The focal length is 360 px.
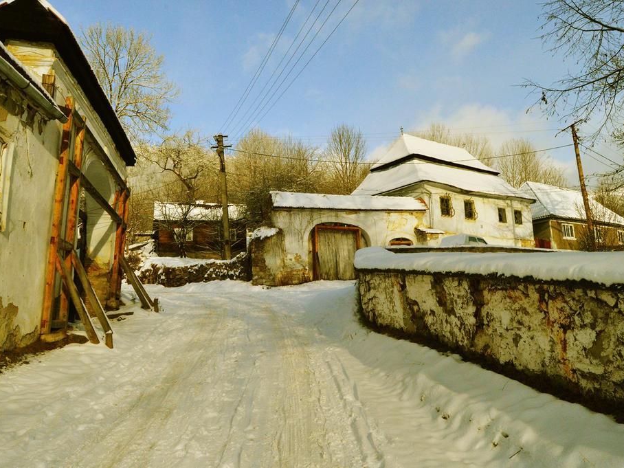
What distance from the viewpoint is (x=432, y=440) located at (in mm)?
2948

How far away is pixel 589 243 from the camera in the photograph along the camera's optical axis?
1829 cm

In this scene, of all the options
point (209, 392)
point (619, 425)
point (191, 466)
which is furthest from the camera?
point (209, 392)

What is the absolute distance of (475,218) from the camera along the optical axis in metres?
23.8

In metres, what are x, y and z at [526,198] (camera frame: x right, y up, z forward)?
(15.83, 2.59, 26.03)

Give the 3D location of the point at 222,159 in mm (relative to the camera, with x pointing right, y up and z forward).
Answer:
(-5701, 4791, 23316)

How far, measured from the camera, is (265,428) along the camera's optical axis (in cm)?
324

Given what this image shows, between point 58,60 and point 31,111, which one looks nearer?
point 31,111

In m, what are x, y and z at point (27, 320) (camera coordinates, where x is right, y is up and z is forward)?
(-3.92, -1.20, 5.15)

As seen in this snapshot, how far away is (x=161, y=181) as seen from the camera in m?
38.2

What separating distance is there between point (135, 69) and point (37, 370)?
22.2 meters

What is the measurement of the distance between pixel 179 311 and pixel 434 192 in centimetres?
1738

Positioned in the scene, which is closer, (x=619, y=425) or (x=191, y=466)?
(x=619, y=425)

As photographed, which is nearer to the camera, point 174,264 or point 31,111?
point 31,111

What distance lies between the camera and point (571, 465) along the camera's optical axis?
6.92ft

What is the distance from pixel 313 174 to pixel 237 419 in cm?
2717

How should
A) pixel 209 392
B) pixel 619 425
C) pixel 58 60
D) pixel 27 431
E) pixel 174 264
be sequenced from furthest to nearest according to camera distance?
pixel 174 264 > pixel 58 60 > pixel 209 392 > pixel 27 431 > pixel 619 425

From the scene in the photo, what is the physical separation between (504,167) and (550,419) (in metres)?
47.7

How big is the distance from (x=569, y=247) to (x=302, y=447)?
33.6 meters

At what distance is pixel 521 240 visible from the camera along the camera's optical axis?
2566cm

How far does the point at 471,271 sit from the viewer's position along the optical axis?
3848 millimetres

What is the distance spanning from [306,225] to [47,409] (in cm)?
1318

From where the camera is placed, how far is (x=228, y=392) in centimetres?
411
